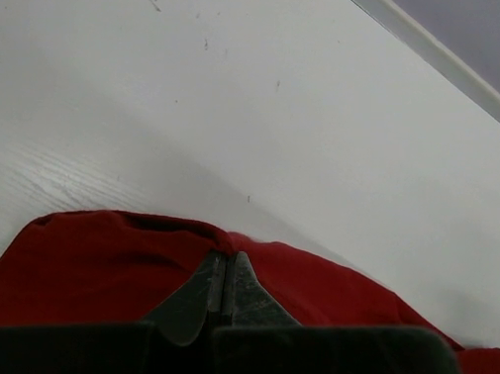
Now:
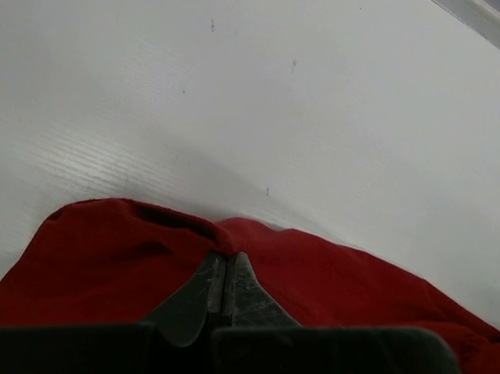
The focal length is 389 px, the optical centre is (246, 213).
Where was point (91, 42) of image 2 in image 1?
[93, 49]
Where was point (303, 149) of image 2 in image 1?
[283, 162]
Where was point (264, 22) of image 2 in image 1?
[253, 45]
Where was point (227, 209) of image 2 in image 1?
[210, 213]
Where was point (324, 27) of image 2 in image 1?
[305, 54]
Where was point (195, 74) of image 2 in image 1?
[188, 87]
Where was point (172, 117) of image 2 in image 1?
[164, 123]
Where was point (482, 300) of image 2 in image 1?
[442, 313]
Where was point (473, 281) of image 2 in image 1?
[434, 294]
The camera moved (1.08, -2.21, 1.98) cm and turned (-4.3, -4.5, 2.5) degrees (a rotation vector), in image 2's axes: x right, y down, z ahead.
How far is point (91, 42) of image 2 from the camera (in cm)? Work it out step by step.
Match in image 1: (93, 49)
Lens distortion: small
Corrected for the turn = (93, 49) rotated by (4.3, 4.5, -2.5) degrees = (115, 25)
Disparity in x = 115 - 91 = 24 px
Pixels from centre = 115 - 246 = -131 px
Depth = (focal length * move right - pixels from centre * move ahead) / disparity = (389 * 1.08 - (-131) * 1.98) / 24 = (420.12 - (-259.38)) / 24 = 679.5 / 24 = 28.3 cm
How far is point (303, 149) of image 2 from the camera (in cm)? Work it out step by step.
Match in image 1: (283, 162)
Lens distortion: small
Corrected for the turn = (283, 162) rotated by (4.3, 4.5, -2.5) degrees = (312, 129)
Disparity in y = 129 - 149 = -20 px
Pixels from centre = 129 - 213 = -84 px
Depth = (focal length * move down - pixels from centre * move ahead) / disparity = (389 * (-2.21) - (-84) * 1.98) / (-20) = (-859.69 - (-166.32)) / (-20) = -693.37 / (-20) = 34.7 cm
